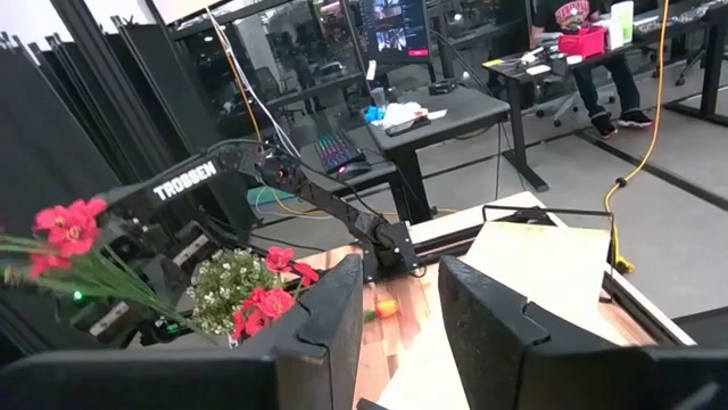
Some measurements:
**Question:** Which is at a greater distance from the camera, the point at <602, 59> or the point at <445, 210>?
**Answer:** point at <445, 210>

**Question:** hey which is further back, the point at <419, 146> or the point at <404, 76>
**Answer:** point at <404, 76>

**Question:** Is it more than 2 m from the camera to the point at <215, 106>?
**Answer:** Yep.

**Question:** For this image, determine the depth of the point at <108, 336>. Measure in m. Leave out the unit.
**Answer:** 0.45

**Question:** Where along the depth axis is the point at <41, 68>, counting from the camera? Measure in m. Leave out the unit.
**Answer:** 2.16

**Question:** Please give distance of the point at <108, 336> from the point at <602, 59>. Measure in m. Leave out the unit.
**Answer:** 2.67

